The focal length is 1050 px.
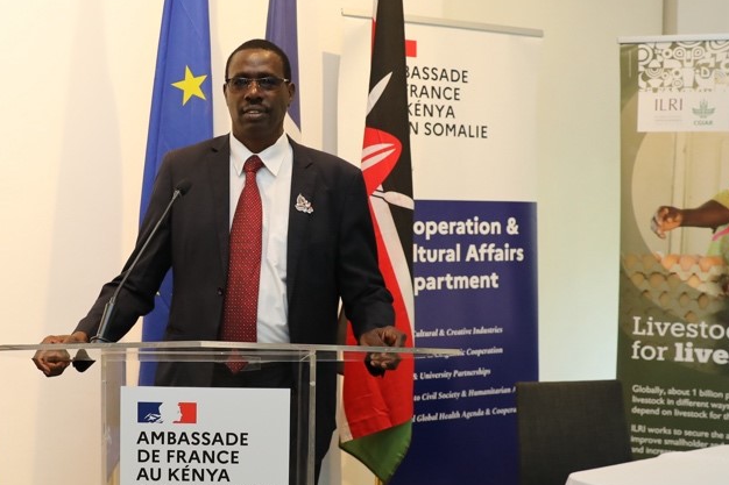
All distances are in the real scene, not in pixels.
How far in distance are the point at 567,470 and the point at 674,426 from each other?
0.86 metres

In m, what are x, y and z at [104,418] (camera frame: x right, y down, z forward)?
(-0.50, 0.34, 1.97)

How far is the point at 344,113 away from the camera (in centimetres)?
355

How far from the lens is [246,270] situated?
2.56 meters

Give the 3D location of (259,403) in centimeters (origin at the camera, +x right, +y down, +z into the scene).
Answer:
(-20, 31, 197)

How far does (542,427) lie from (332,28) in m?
1.58

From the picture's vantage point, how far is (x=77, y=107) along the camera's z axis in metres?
3.26

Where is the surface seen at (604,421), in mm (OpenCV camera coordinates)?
(809, 611, 3654)

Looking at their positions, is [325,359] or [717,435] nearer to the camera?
[325,359]

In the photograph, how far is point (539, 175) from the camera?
478 cm

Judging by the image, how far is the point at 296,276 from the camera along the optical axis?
259cm

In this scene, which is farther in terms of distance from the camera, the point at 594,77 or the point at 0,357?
the point at 594,77

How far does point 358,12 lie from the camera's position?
3.58 m

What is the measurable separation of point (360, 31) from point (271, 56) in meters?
1.02

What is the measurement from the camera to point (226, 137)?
267 cm

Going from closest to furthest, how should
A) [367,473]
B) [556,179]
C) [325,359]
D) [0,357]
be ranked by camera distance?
[325,359] < [0,357] < [367,473] < [556,179]

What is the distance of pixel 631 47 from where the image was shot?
13.8 feet

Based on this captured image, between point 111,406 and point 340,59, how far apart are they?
77.6 inches

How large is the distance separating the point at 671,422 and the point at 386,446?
1.37 metres

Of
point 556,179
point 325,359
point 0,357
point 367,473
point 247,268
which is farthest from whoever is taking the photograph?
point 556,179

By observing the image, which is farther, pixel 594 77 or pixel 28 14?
pixel 594 77

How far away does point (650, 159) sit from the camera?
4.20 metres

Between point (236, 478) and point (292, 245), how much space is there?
30.0 inches
